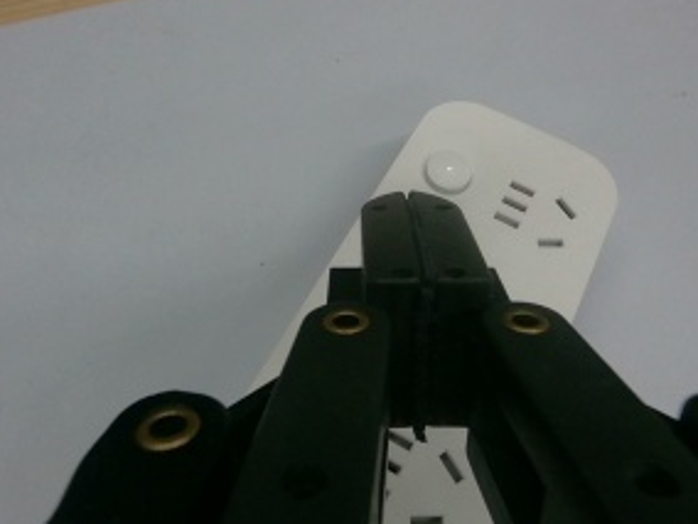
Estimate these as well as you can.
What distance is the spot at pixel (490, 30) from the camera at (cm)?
approximately 23.8 centimeters
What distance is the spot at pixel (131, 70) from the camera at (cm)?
approximately 22.2 centimeters
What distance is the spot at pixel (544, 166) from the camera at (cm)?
approximately 16.8 centimeters
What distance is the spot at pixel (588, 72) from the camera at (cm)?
approximately 22.8 centimeters
